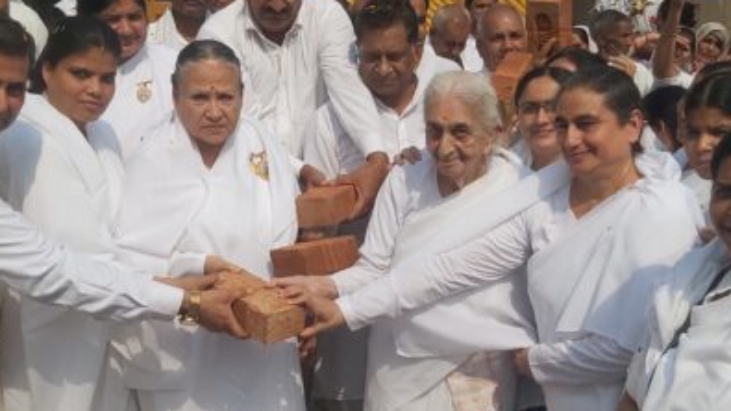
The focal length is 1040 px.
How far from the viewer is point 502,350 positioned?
3775mm

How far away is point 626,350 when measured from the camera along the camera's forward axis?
3222 mm

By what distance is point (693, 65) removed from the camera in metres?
7.59

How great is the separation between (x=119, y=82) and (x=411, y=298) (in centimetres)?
194

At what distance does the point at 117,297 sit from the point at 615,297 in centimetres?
161

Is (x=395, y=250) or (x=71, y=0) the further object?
(x=71, y=0)

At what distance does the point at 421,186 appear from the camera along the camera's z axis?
401 centimetres

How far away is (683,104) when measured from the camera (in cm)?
367

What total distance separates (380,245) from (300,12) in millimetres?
1473

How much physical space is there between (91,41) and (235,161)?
0.67 m

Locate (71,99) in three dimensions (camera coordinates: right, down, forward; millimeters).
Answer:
(-1054, -380, 3746)

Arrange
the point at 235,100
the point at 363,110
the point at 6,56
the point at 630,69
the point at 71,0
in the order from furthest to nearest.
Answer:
the point at 71,0
the point at 630,69
the point at 363,110
the point at 235,100
the point at 6,56

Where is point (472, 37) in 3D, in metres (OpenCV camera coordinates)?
(0.81, -1.25, 7.84)

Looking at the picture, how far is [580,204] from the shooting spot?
11.7ft

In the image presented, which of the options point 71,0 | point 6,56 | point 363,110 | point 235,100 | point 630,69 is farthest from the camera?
point 71,0

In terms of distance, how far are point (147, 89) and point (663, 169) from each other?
8.04 ft

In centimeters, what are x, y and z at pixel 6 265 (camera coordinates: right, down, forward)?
(-112, 19, 324)

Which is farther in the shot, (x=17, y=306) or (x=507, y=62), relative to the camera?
(x=507, y=62)

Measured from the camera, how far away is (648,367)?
8.97 ft

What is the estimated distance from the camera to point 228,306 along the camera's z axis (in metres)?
3.48

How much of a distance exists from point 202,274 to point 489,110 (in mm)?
1187

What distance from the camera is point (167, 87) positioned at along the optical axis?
488cm

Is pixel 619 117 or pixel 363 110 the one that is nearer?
pixel 619 117
